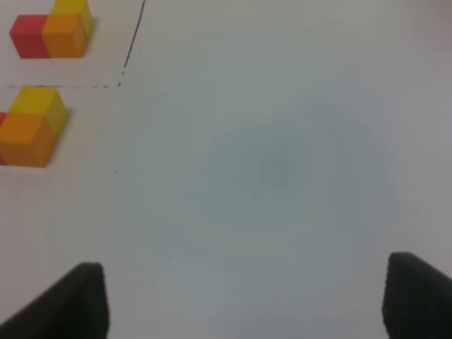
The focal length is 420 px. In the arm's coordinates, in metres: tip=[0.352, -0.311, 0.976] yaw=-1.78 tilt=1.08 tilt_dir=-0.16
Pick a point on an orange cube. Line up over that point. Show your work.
Orange cube: pixel (29, 138)
Spot straight below the gripper: below the image
Gap right in the image ≈ -0.216 m
Gap up in the image ≈ 0.250 m
Image right, in the arm's axes = (cos(yaw), sin(yaw)) = (cos(-1.78), sin(-1.78)) = (-0.208, -0.978)
Image up, in the arm's axes = (-sin(yaw), cos(yaw)) = (0.978, -0.208)
Move = gap right × image right + gap up × image up = -0.216 × (-0.208, -0.978) + 0.250 × (0.978, -0.208) = (0.289, 0.159) m
New position = tip + move = (0.352, -0.311) + (0.289, 0.159) = (0.641, -0.152) m
Length of the move = √(0.289² + 0.159²) = 0.330 m
Lined up already (within 0.02 m)? 0.330 ≥ 0.02, so no
